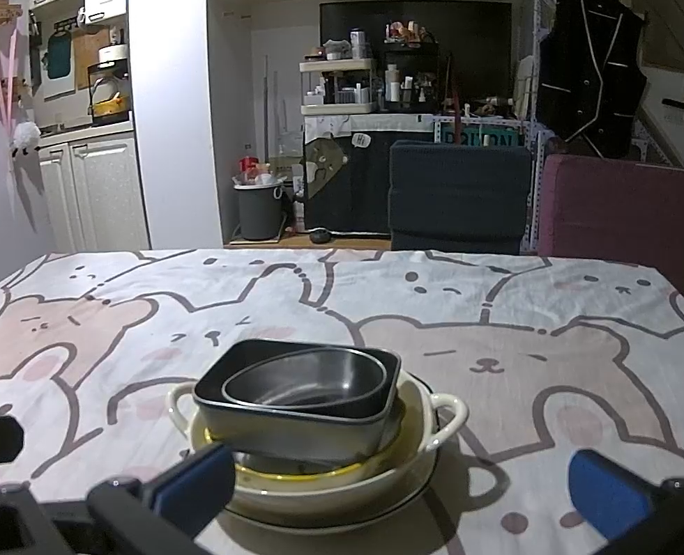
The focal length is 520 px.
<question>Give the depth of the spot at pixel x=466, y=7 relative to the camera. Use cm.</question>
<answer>Close to 226.3 centimetres.</answer>
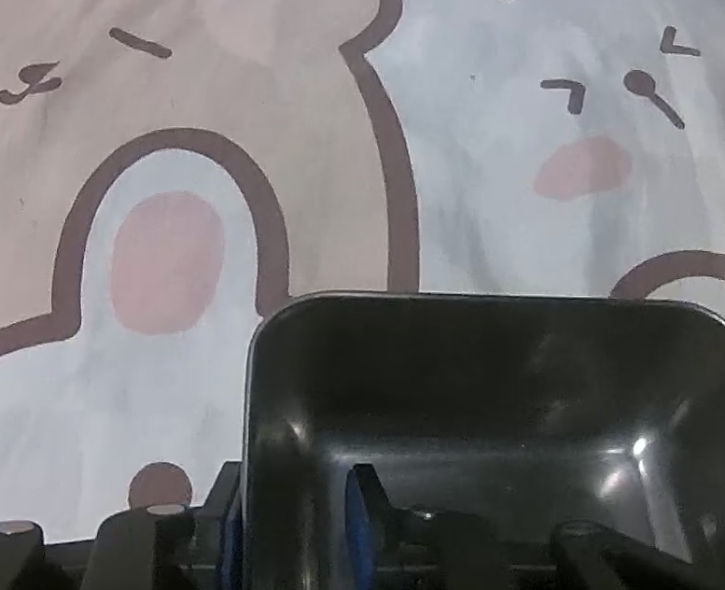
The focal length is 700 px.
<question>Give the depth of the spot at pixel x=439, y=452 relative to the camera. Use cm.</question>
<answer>Close to 19.1 centimetres.</answer>
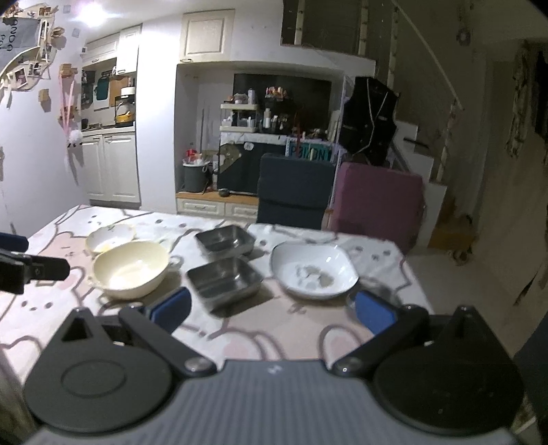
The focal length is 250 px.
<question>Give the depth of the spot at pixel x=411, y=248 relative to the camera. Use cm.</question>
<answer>Close to 220.5 centimetres.</answer>
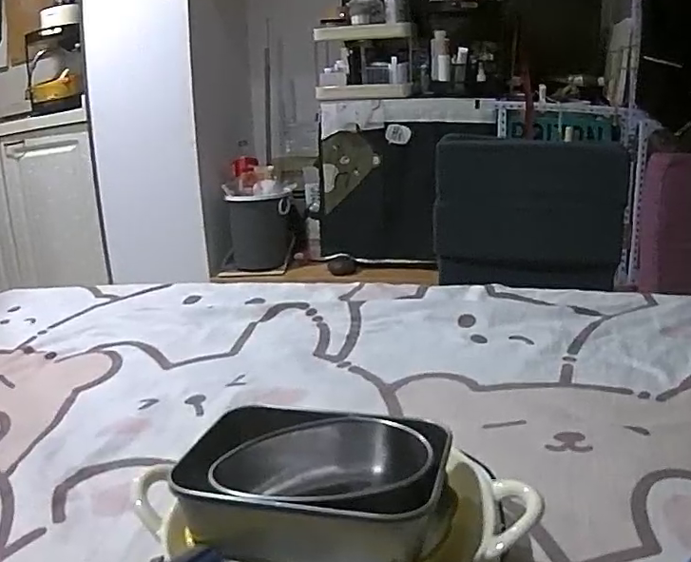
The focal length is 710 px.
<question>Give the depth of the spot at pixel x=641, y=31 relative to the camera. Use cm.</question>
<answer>Close to 194.8 centimetres.</answer>
